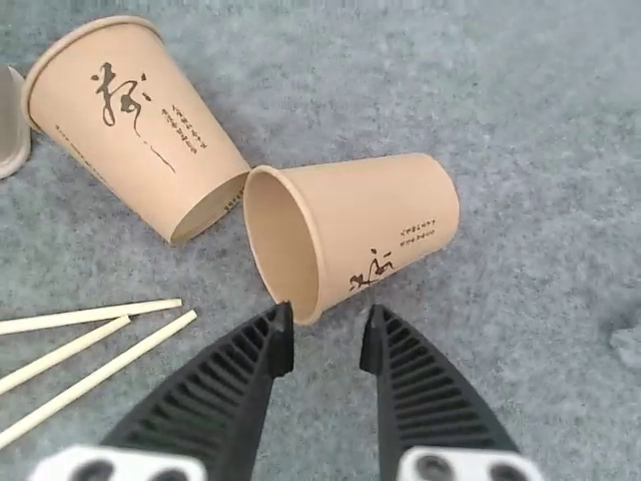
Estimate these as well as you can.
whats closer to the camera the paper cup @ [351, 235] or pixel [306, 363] Going with the paper cup @ [351, 235].
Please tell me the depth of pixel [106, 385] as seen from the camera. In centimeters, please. Estimated at 20.4 cm.
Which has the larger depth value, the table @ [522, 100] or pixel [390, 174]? The more distant is the table @ [522, 100].
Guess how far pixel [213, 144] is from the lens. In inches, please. Somewhere near 7.9 in.
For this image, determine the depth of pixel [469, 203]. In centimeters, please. Roughly 27.5 cm.
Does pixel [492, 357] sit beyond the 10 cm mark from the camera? Yes
